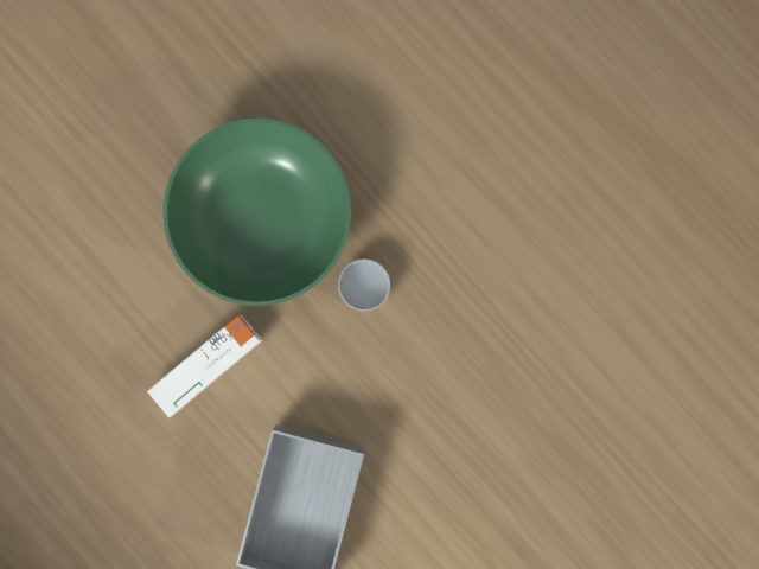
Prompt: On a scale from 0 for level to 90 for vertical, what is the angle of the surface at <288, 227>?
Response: About 0°

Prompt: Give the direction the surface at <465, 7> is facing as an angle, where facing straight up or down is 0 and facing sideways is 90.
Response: About 0°

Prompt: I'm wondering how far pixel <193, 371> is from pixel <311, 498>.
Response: About 5.1 inches

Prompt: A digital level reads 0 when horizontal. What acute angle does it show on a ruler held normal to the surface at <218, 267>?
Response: About 47°

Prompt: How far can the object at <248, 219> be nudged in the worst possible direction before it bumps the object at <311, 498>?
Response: About 3.5 inches

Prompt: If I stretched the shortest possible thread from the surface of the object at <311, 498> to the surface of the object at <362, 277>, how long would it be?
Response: About 3.9 inches

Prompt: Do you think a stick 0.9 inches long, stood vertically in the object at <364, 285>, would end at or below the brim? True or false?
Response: False

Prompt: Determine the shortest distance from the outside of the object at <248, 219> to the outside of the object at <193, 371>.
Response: About 0.6 inches

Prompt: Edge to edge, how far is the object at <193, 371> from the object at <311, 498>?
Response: About 2.2 inches

